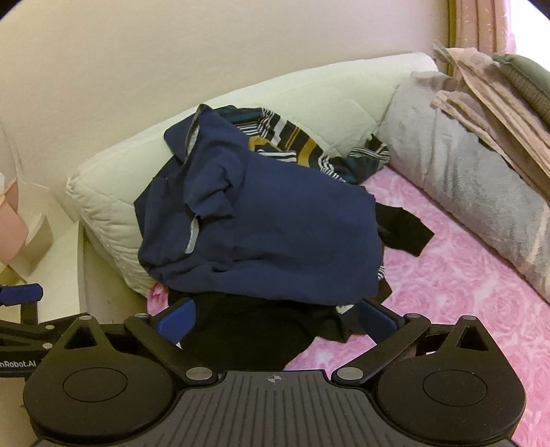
Question: Say which is more distant from the camera: the striped garment @ <292, 144> or the crumpled navy blue shirt @ <275, 234>.
Answer: the striped garment

Question: Range to the grey pillow @ <474, 193>?
Answer: Approximately 44.7cm.

Question: Depth to the surface at <374, 71>, please.
Answer: Looks like 60.2cm.

